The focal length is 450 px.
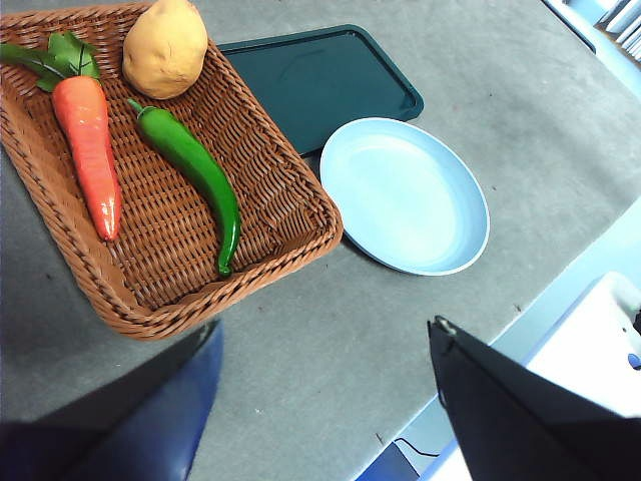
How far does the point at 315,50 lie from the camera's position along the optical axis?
56.6 centimetres

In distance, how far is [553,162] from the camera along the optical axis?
0.641 metres

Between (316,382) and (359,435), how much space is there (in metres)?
0.052

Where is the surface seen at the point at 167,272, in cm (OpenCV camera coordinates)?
(-12.5, 2.4, 35.4)

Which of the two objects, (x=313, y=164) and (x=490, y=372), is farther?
(x=313, y=164)

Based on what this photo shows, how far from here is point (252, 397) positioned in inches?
13.47

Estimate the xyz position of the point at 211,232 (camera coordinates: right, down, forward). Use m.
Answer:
(-0.098, -0.007, 0.385)

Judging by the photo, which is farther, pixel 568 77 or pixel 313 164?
pixel 568 77

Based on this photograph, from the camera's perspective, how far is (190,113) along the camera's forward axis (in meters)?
0.436

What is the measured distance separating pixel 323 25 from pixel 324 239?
0.375 m

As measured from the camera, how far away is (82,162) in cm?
34.1

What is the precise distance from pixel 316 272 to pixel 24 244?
0.750ft

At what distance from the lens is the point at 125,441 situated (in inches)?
3.12

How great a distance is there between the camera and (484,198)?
1.676 ft

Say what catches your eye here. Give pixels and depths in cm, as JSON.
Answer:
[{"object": "dark green tray", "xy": [321, 84], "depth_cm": 53.9}, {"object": "wicker basket", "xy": [301, 205], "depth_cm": 38.5}, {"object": "grey table", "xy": [561, 131], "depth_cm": 69.0}, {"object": "pepper", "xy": [195, 175], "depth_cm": 37.9}, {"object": "carrot", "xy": [91, 150], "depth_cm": 34.6}, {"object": "potato", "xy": [165, 45], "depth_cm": 37.8}]

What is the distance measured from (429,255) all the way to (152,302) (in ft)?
0.891

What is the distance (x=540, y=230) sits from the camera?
55.8cm
